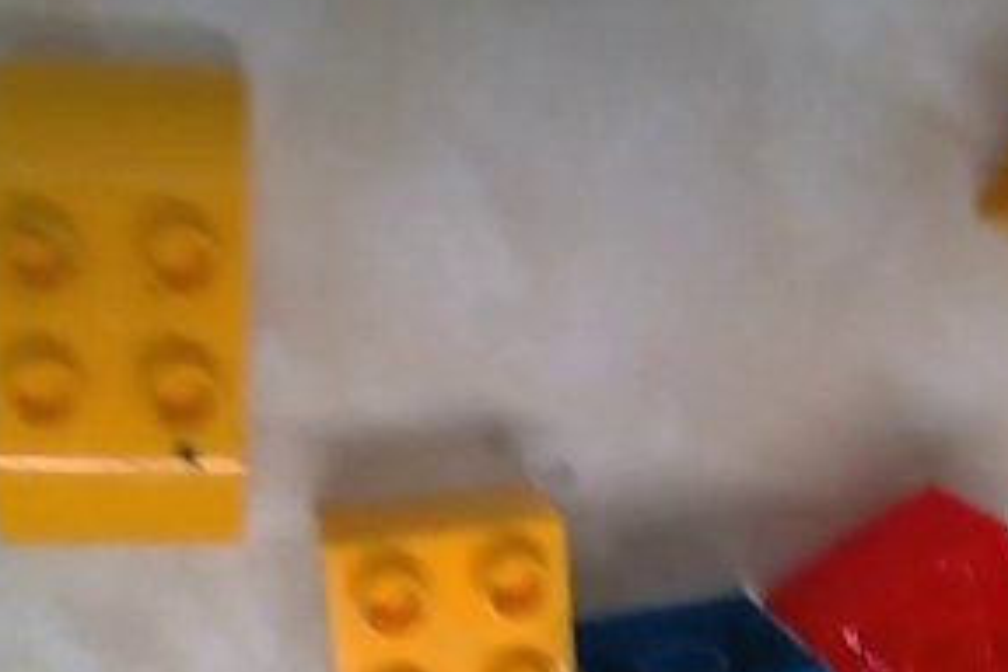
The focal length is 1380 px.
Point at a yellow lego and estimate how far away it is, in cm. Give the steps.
Location: (117, 246)
Endpoints: (115, 64), (115, 540)
Size in the image = 540 - 64 = 476 px
Real size ~ 5.9 cm
Distance = focal length * real size / size in the image = 1380 * 5.9 / 476 = 17.1 cm
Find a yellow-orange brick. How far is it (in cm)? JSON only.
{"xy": [449, 593], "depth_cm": 17.8}
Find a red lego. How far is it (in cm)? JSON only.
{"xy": [932, 628], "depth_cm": 18.9}
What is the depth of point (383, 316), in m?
0.19
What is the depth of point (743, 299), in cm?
19.7
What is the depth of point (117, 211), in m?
0.16
